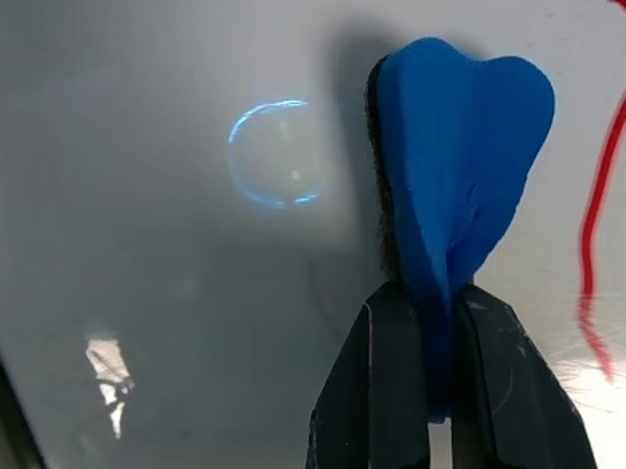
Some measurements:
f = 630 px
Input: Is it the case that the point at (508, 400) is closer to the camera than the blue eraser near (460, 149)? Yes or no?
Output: yes
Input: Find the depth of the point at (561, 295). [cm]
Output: approx. 13.6 cm
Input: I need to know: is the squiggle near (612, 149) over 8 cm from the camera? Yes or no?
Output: yes
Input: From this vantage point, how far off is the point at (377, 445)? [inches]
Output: approx. 3.0 in
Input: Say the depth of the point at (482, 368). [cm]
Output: approx. 8.9 cm
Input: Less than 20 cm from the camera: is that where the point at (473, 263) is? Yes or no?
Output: yes
